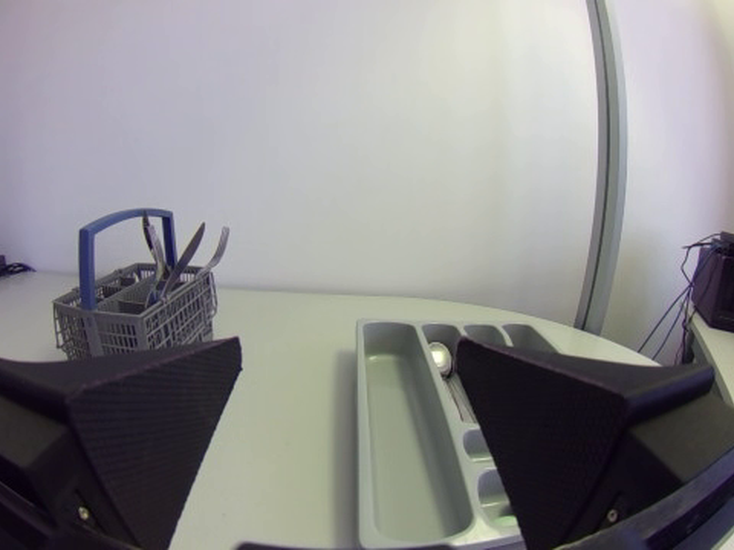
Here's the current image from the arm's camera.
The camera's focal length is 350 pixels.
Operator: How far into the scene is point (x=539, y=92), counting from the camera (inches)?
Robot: That's 28.8 inches.
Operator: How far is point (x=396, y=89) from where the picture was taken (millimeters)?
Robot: Point (x=396, y=89) sits about 716 millimeters away.
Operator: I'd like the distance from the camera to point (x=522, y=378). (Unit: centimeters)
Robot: About 7.0 centimeters from the camera.
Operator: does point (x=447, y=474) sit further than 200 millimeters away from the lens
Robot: Yes
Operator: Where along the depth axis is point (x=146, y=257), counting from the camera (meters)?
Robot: 0.763 meters from the camera.
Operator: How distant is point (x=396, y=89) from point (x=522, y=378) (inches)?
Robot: Close to 31.0 inches.
